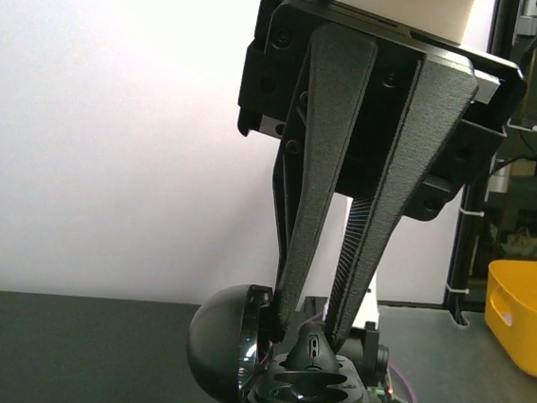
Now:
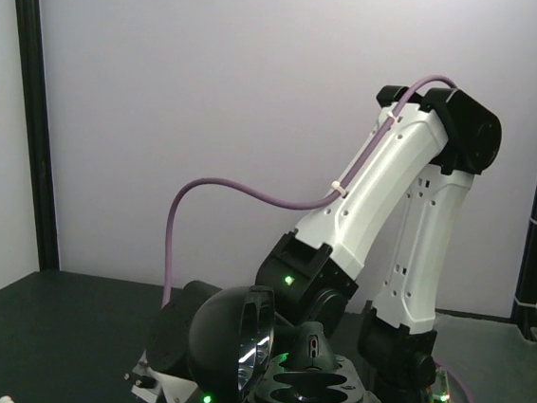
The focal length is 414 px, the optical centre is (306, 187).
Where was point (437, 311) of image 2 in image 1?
[378, 303]
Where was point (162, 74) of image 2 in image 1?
[72, 61]
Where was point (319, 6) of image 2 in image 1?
out of view
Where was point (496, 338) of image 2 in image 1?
[431, 325]
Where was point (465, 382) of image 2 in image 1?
[405, 374]
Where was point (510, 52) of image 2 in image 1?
hidden
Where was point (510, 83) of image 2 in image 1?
hidden
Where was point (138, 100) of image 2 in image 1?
[45, 90]
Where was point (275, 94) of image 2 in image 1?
[203, 85]
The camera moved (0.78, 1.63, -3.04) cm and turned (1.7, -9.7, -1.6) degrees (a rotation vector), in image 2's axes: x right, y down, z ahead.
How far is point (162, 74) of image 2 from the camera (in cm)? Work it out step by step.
Same point in image 1: (72, 61)
Lens distortion: small
Corrected for the turn = (72, 61) rotated by (-1.7, 9.7, 1.6) degrees = (162, 78)
Disparity in y = 78 − 74 = 4 px, too small to triangulate
Estimated depth ≈ 79.8 cm
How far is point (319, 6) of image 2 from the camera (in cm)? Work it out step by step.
Same point in image 1: out of view, so can't triangulate
Estimated depth ≈ 72.3 cm
